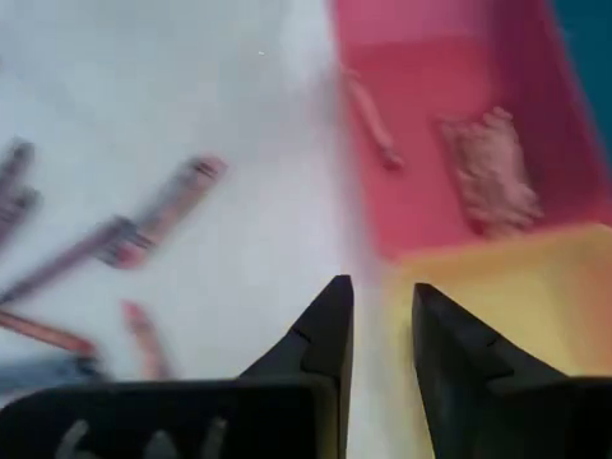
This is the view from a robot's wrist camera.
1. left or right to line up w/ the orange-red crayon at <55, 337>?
left
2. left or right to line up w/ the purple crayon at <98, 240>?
left
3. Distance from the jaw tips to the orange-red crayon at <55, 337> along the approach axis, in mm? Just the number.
105
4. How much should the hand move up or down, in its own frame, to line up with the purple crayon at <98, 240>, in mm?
39 down
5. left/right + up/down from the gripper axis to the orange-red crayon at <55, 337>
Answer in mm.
177 to the left; 85 down
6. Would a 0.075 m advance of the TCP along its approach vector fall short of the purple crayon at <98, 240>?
Yes.
